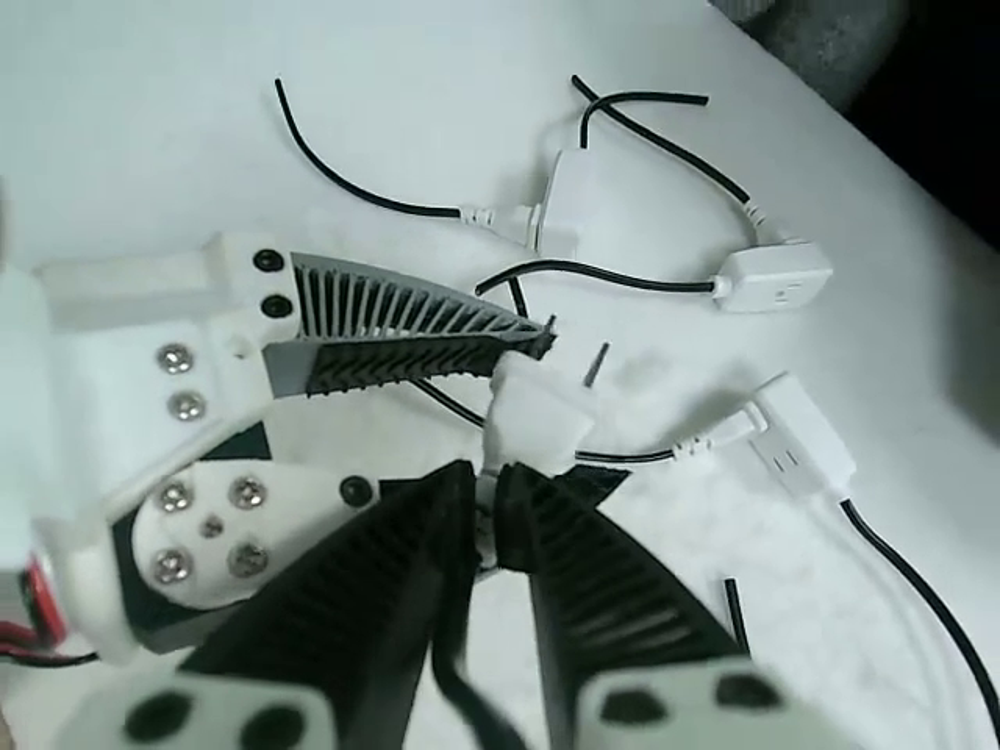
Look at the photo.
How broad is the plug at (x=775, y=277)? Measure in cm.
3.3 cm

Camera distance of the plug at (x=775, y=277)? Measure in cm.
33.1 cm

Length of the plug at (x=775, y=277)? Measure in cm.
5.2 cm

